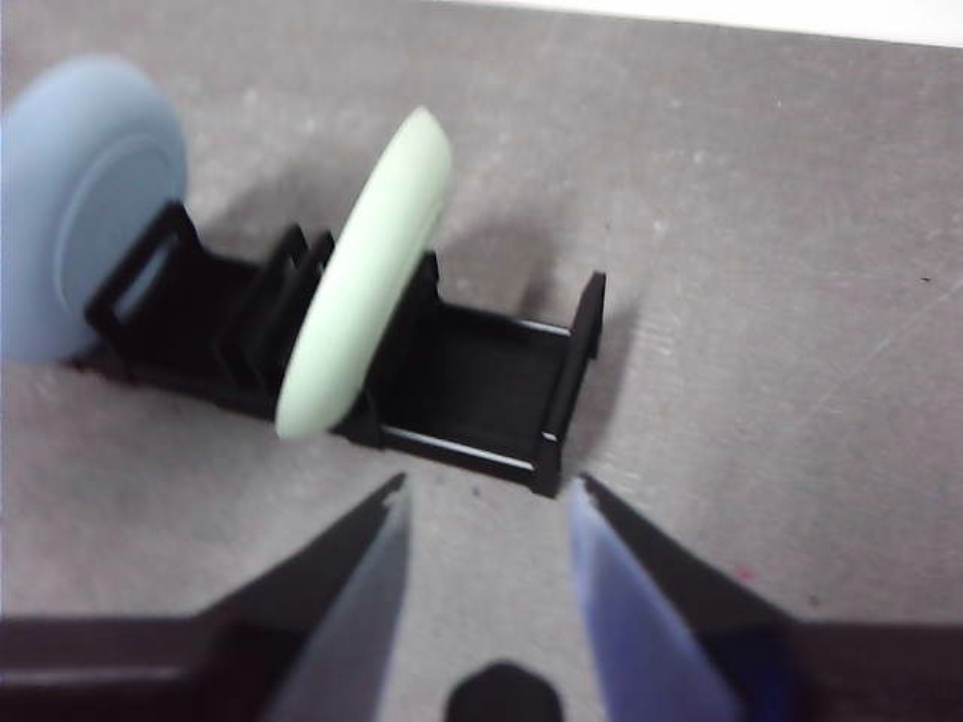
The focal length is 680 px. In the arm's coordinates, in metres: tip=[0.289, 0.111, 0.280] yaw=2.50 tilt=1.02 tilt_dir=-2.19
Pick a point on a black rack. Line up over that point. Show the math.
Black rack: pixel (470, 387)
Where the gripper would land: below the picture
Error right in the picture: about -0.024 m
Error up in the picture: about 0.198 m
Picture right, in the arm's axes = (cos(yaw), sin(yaw)) = (cos(2.50), sin(2.50)) = (-0.801, 0.598)
Picture up, in the arm's axes = (-sin(yaw), cos(yaw)) = (-0.598, -0.801)
Move = error right * picture right + error up * picture up = -0.024 * (-0.801, 0.598) + 0.198 * (-0.598, -0.801) = (-0.099, -0.173) m
New position = tip + move = (0.289, 0.111) + (-0.099, -0.173) = (0.190, -0.062) m
Distance to move = sqrt((-0.099)^2 + (-0.173)^2) = 0.199 m
Lined up already (within 0.02 m)? 0.199 >= 0.02, so no
